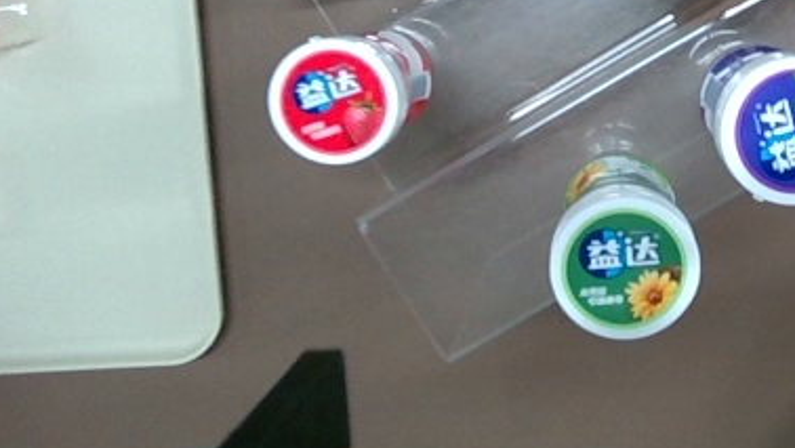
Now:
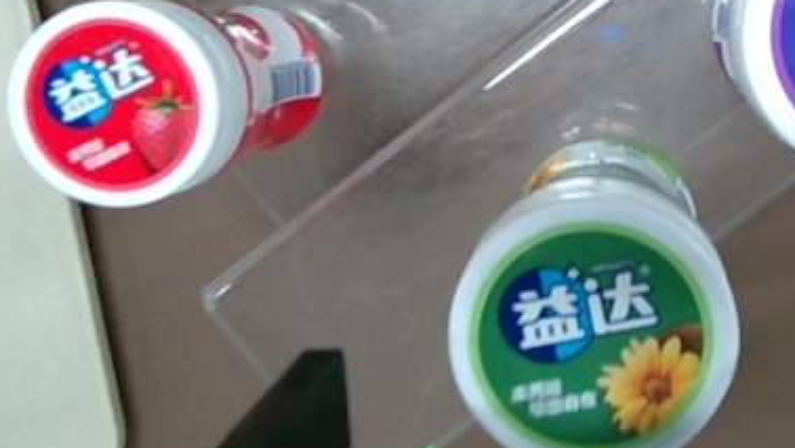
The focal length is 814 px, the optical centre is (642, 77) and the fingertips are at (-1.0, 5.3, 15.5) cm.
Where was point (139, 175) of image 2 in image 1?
[344, 146]
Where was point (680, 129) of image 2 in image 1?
[660, 144]
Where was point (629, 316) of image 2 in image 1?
[646, 259]
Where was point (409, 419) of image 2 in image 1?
[476, 315]
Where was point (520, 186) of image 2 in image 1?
[571, 176]
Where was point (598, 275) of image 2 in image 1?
[632, 236]
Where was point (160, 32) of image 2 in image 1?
[368, 62]
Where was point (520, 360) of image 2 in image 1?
[587, 275]
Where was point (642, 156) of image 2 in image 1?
[648, 169]
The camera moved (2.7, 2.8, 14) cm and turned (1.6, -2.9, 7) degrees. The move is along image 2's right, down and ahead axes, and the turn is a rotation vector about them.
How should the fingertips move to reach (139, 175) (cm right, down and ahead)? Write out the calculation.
In image 1: (344, 146)
Lens distortion: small
Without the rotation = (344, 146) rotated by (-1.6, 2.9, -7) degrees = (401, 200)
Parallax in x = 401 − 139 = 262 px
Pixels from centre = 401 − 642 = -241 px
Depth = (focal length × move right − pixels from centre × move ahead) / parallax = (814 × 2.7 − (-241) × 14) / 262 = (2197.8 − (-3374)) / 262 = 5571.8 / 262 = 21.3 cm
Right of the camera = (x − centre x) × depth / focal length = (139 − 642) × 21.3 / 814 = -13.2 cm
Down from the camera = (y − centre y) × depth / focal length = (175 − 77) × 21.3 / 814 = 2.6 cm
Offset = (right, down, depth) − fingertips = (-13.2, 2.6, 21.3) − (-1.0, 5.3, 15.5) = (-12.2, -2.7, 5.8) cm
Between the fingers? no
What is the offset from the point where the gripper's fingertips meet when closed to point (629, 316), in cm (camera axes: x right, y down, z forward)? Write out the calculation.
In image 1: (646, 259)
Lens distortion: small
Without the rotation = (646, 259) rotated by (-1.6, 2.9, -7) degrees = (711, 279)
Parallax in x = 711 − 629 = 82 px
Pixels from centre = 711 − 642 = 69 px
Depth = (focal length × move right − pixels from centre × move ahead) / parallax = (814 × 2.7 − 69 × 14) / 82 = (2197.8 − 966) / 82 = 1231.8 / 82 = 15.0 cm
Right of the camera = (x − centre x) × depth / focal length = (629 − 642) × 15.0 / 814 = -0.2 cm
Down from the camera = (y − centre y) × depth / focal length = (316 − 77) × 15.0 / 814 = 4.4 cm
Offset = (right, down, depth) − fingertips = (-0.2, 4.4, 15.0) − (-1.0, 5.3, 15.5) = (0.8, -0.9, -0.5) cm
Between the fingers? yes
